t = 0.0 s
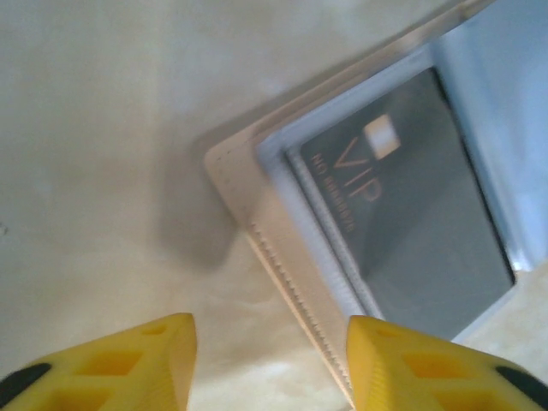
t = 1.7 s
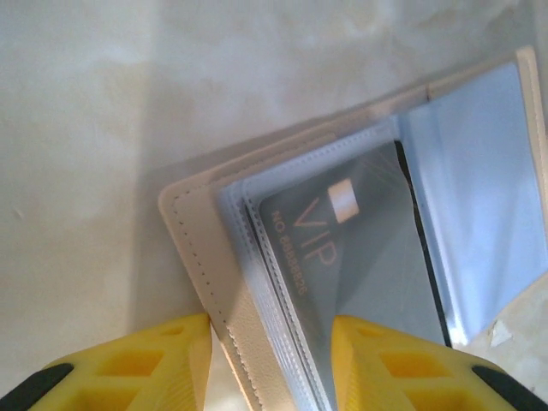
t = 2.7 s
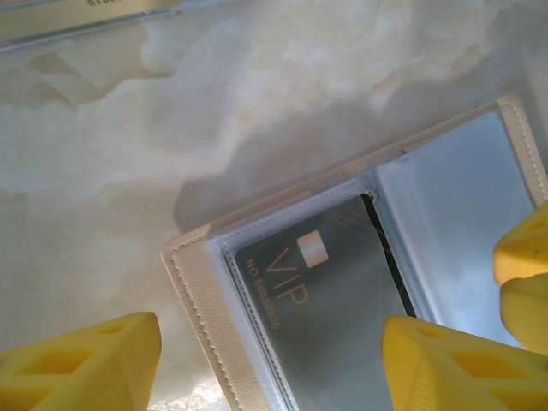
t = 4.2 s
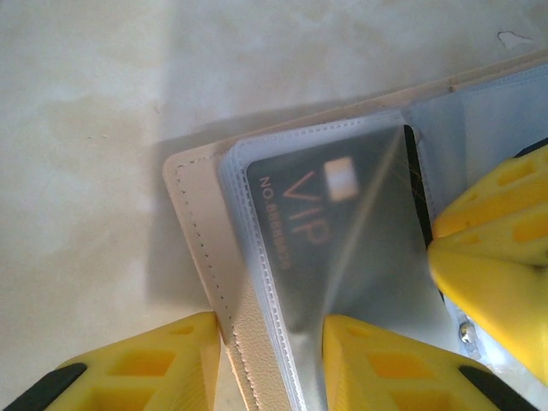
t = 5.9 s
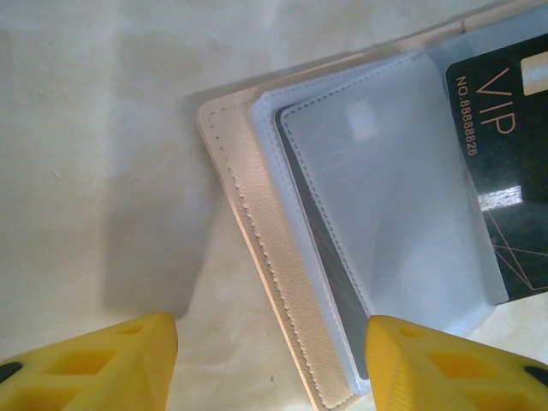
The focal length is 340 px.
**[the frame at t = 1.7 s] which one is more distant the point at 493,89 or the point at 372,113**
The point at 493,89.

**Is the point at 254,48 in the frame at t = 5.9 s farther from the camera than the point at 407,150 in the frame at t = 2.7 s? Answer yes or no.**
No.

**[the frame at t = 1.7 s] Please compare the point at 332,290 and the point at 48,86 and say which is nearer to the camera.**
The point at 48,86.

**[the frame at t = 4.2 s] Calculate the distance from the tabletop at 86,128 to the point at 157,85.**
Approx. 2.3 centimetres.

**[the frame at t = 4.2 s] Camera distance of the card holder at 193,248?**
Approx. 9.5 centimetres.

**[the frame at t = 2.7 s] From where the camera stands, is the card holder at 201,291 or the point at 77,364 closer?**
The point at 77,364.

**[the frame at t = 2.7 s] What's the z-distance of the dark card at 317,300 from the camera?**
Approx. 11.9 centimetres.

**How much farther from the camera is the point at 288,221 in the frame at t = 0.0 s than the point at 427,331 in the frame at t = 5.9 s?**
2.9 centimetres.

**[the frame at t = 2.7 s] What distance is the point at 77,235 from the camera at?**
Approx. 11.3 centimetres.

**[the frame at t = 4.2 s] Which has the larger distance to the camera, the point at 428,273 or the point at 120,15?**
The point at 428,273.

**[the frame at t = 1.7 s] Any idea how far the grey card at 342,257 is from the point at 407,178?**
Approx. 3.7 centimetres.

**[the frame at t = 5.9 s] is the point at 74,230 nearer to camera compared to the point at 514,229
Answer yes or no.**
Yes.

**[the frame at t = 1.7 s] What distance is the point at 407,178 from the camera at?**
Approx. 11.6 centimetres.

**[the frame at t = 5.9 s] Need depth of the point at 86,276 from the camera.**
Approx. 9.2 centimetres.

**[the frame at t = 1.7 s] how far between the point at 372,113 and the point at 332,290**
Approx. 6.2 centimetres.

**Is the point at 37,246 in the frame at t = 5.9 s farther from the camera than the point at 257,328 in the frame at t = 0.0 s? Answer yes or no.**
No.

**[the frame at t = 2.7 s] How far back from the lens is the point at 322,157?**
Approx. 13.3 centimetres.

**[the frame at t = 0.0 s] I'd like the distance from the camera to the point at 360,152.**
Approx. 10.6 centimetres.

